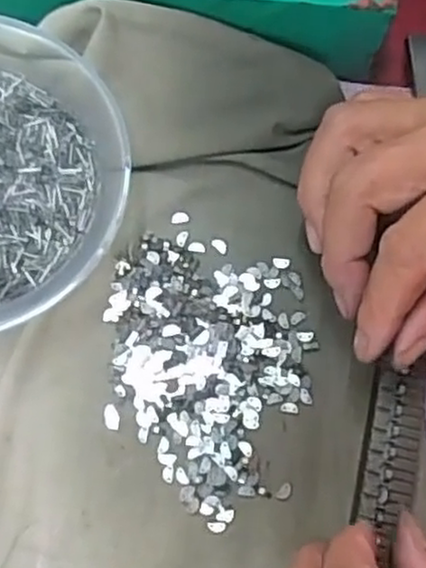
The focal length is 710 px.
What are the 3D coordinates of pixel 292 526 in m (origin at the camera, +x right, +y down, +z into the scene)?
(0.029, 0.088, 0.260)

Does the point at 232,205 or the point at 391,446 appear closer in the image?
the point at 391,446

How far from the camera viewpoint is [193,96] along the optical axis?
11.29 inches

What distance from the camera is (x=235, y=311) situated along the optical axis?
279 mm

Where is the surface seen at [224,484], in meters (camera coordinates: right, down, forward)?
(0.004, 0.074, 0.263)

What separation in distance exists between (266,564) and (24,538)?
0.087 metres

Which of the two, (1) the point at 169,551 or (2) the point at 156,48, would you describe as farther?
(2) the point at 156,48

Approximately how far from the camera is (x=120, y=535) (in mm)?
255

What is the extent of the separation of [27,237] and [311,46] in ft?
0.477

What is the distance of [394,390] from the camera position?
0.270m

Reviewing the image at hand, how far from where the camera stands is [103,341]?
0.900ft

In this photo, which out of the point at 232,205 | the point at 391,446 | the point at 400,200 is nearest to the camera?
the point at 400,200

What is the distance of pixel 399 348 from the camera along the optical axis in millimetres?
241

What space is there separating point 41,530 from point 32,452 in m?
0.028

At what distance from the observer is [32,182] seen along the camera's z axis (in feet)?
0.877

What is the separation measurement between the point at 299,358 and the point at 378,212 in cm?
7.1

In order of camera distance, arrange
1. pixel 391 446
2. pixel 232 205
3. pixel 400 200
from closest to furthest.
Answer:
1. pixel 400 200
2. pixel 391 446
3. pixel 232 205

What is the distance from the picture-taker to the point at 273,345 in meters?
0.279

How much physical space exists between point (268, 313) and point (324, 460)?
5.9 cm

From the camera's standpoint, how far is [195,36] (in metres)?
0.281

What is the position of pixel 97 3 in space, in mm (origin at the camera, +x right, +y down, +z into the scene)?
(-45, -109, 270)

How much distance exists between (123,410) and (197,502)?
43 mm

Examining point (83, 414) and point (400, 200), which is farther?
point (83, 414)
